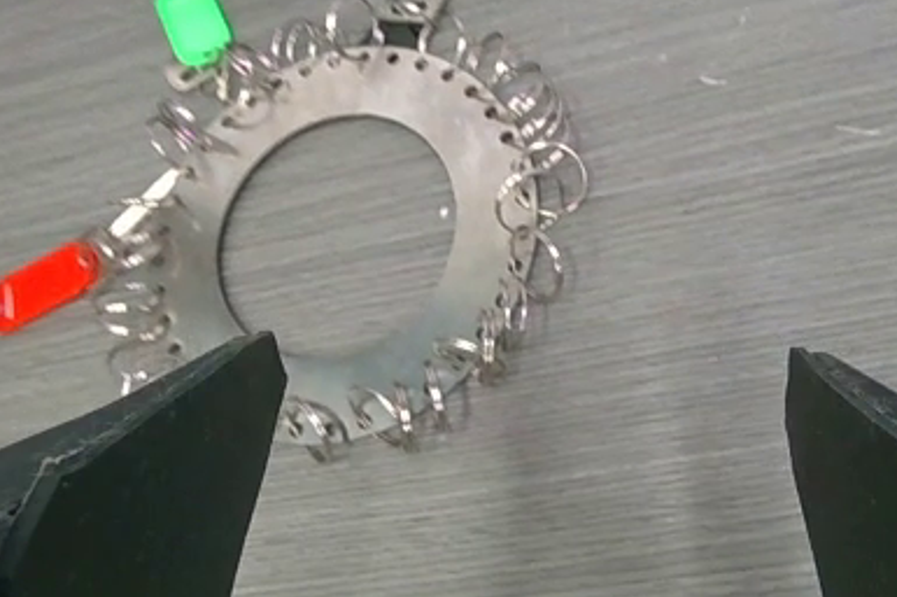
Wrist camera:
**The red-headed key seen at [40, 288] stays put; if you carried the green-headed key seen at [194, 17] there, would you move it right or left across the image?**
Left

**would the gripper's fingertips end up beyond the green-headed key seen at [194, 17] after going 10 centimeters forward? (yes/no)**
No

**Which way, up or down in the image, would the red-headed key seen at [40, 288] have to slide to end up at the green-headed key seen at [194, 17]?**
Up

